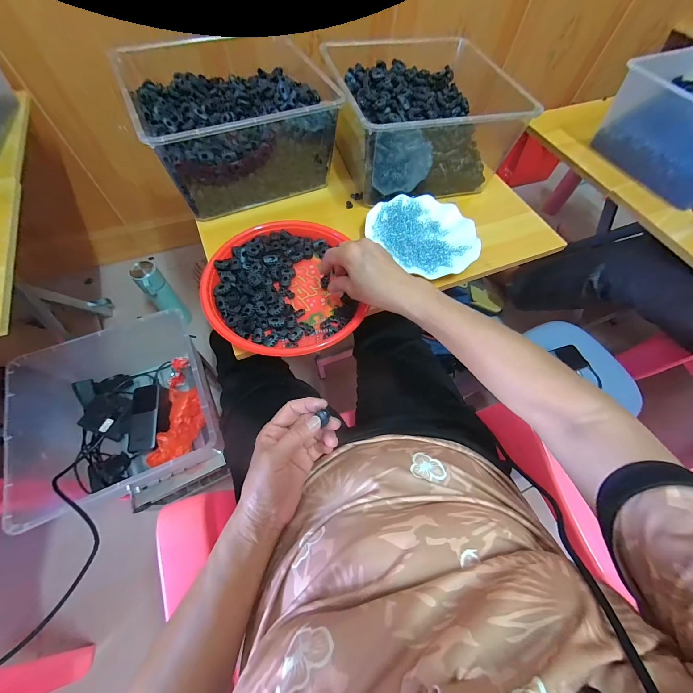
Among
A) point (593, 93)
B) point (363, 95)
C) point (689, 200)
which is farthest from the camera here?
point (593, 93)

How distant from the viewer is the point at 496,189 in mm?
593

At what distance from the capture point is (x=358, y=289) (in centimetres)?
35.7

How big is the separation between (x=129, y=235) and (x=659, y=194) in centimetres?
145.1

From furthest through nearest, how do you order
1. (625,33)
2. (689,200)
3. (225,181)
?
(625,33) → (689,200) → (225,181)

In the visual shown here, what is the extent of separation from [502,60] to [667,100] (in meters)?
0.671

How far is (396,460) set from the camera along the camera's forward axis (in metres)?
0.327

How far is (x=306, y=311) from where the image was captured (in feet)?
1.437

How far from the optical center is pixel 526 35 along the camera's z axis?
959mm

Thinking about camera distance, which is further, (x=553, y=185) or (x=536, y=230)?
(x=553, y=185)

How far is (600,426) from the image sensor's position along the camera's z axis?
0.835 ft

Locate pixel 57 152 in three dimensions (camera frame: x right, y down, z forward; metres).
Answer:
(-0.770, -0.515, 0.798)

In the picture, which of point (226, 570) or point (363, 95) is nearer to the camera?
point (226, 570)

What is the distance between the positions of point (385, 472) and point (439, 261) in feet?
1.081

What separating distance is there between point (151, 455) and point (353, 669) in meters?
0.529

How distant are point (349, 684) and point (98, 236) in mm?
1301

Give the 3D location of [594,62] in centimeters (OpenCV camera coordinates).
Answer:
(92.2, -105.6, 111.6)

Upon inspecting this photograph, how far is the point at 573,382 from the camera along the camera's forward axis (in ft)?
0.921

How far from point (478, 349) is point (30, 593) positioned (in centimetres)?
90.9

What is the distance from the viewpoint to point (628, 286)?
71.4 cm

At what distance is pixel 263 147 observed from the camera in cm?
46.6

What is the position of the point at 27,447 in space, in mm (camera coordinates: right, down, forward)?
(-536, 170, 503)
